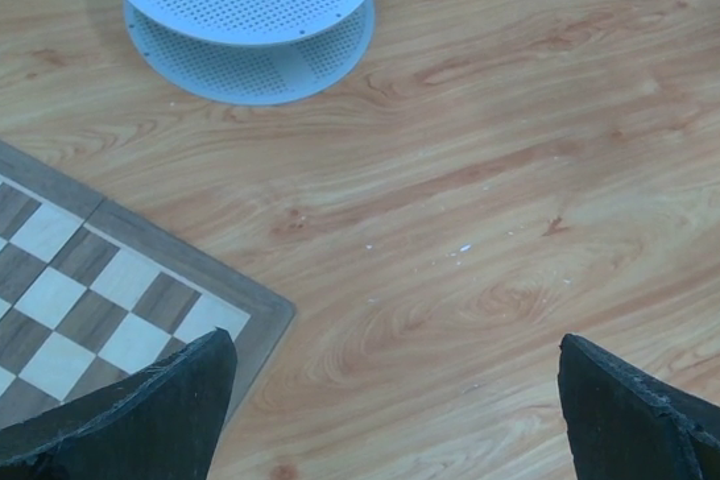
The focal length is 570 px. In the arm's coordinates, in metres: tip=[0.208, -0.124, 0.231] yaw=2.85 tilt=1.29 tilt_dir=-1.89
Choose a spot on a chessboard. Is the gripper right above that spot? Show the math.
Chessboard: at (13, 293)
Going straight down, the gripper lands at: (350, 445)
Gap right in the image ≈ -0.204 m
Gap up in the image ≈ 0.078 m
Image right, in the arm's axes = (cos(yaw), sin(yaw)) = (cos(2.85), sin(2.85)) = (-0.958, 0.287)
Image up, in the arm's axes = (-sin(yaw), cos(yaw)) = (-0.287, -0.958)
Move = gap right * image right + gap up * image up = -0.204 * (-0.958, 0.287) + 0.078 * (-0.287, -0.958) = (0.173, -0.133) m
New position = tip + move = (0.208, -0.124) + (0.173, -0.133) = (0.381, -0.257) m
Length of the move = sqrt(0.173^2 + (-0.133)^2) = 0.218 m
Lined up (within 0.02 m)? 0.218 >= 0.02, so no
